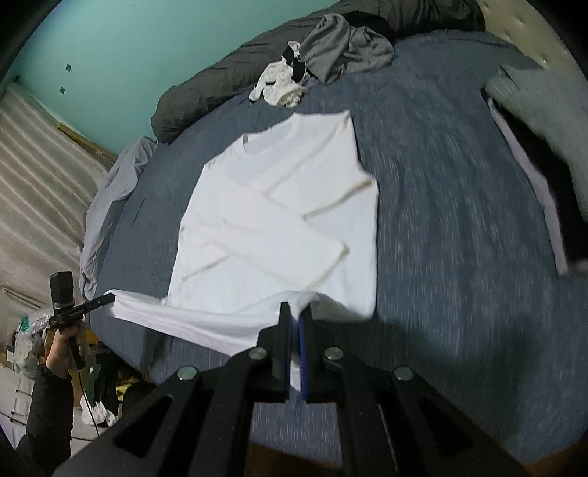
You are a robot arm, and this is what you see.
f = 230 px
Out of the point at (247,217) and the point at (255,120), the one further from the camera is the point at (255,120).
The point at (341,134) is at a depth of 15.3 in.
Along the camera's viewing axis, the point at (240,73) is 28.3 in out.
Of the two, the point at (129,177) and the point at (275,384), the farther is the point at (129,177).
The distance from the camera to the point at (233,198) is 18.7 in.
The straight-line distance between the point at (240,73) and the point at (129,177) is 38.7 in.
